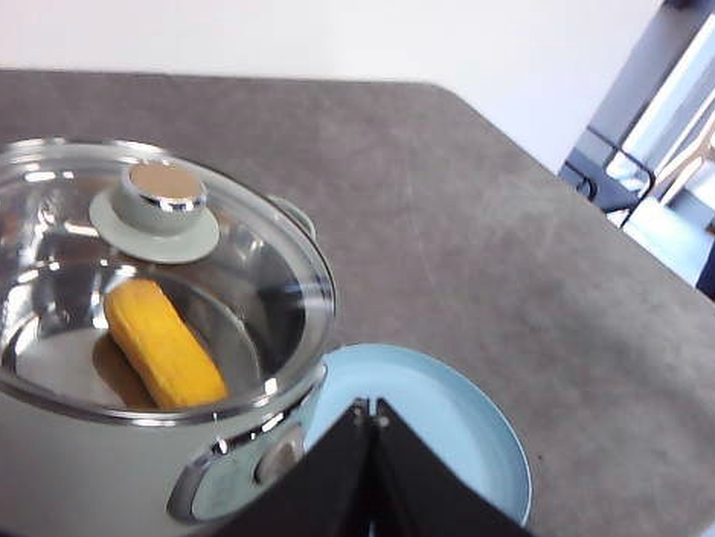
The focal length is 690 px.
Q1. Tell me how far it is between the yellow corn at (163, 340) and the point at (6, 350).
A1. approximately 9 centimeters

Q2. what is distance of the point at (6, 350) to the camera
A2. approximately 43 centimeters

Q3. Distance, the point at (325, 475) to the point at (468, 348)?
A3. approximately 59 centimeters

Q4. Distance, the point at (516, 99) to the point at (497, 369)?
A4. approximately 92 centimeters

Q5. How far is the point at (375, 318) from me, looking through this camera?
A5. approximately 66 centimeters

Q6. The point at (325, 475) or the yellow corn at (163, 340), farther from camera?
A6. the yellow corn at (163, 340)

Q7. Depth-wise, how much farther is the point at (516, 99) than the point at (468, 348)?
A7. approximately 77 centimeters

